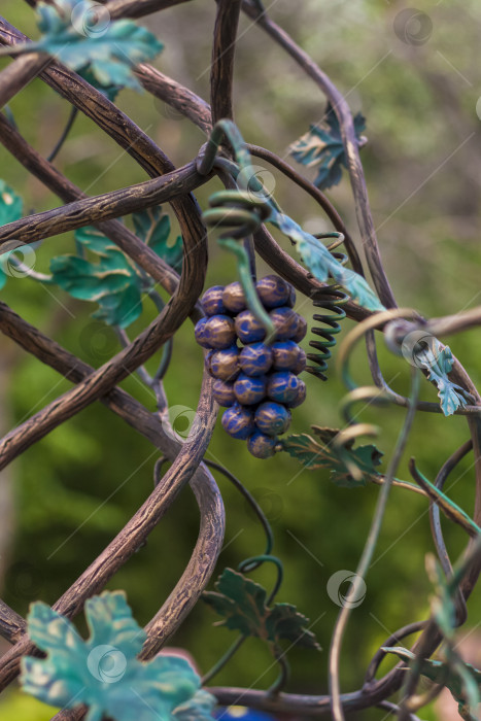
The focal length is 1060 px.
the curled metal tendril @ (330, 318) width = 2.9 centimetres
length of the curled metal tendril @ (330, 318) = 13.9 centimetres
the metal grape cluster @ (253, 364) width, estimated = 9.0 centimetres
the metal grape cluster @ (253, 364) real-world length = 16.0 centimetres
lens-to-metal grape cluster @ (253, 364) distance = 94.4 centimetres
